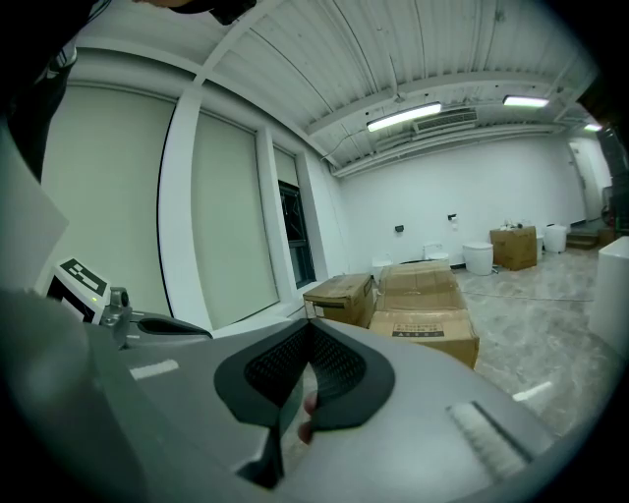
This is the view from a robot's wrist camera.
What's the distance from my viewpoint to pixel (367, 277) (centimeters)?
153.0
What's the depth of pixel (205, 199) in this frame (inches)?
42.5
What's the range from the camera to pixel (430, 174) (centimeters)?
236.3
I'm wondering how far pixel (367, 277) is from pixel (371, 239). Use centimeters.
187.4
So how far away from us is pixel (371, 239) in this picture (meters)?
3.164
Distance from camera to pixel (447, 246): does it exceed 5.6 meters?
No
